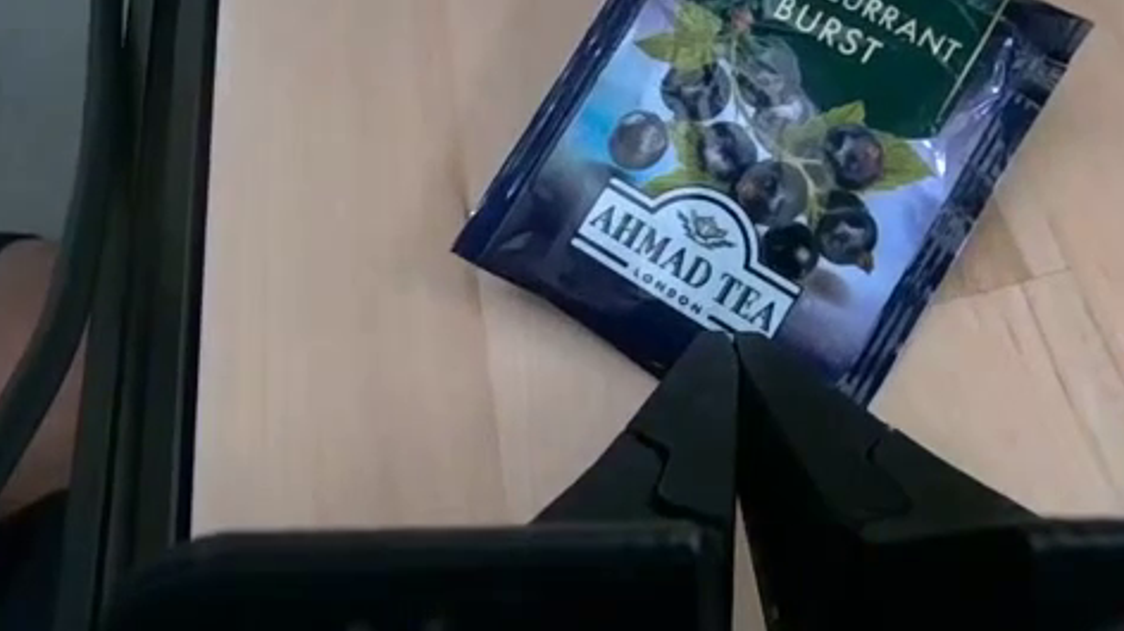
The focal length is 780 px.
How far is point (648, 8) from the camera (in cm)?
9.9
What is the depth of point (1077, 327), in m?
0.09
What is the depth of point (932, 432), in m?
0.09
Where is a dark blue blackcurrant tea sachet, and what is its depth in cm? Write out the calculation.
Position in the image: (741, 189)
Edges: (588, 31), (957, 248)
Size in the image = √((957 − 588)² + (248 − 31)²) = 428 px
True size ≈ 5.3 cm
Distance = focal length × true size ÷ size in the image = 780 × 5.3 ÷ 428 = 9.7 cm
